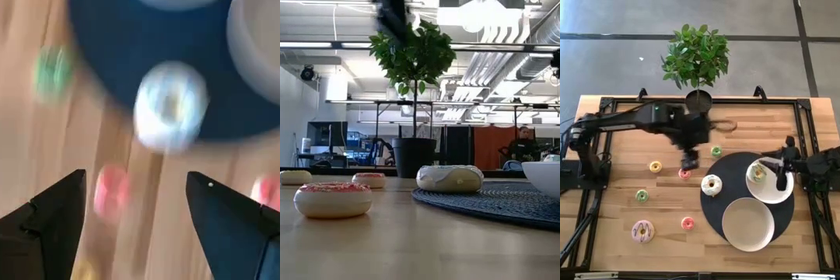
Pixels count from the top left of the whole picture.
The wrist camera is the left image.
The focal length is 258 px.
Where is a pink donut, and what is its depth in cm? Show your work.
Pixel: (110, 191)
Edges: (107, 222), (115, 165)
Span in pixels = √((115 − 107)² + (222 − 165)²) = 58 px
Physical span ≈ 7.6 cm
Distance = focal length × physical span / span in pixels = 258 × 7.6 / 58 = 33.8 cm
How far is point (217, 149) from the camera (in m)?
0.35
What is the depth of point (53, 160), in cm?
33.5
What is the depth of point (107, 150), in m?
0.34
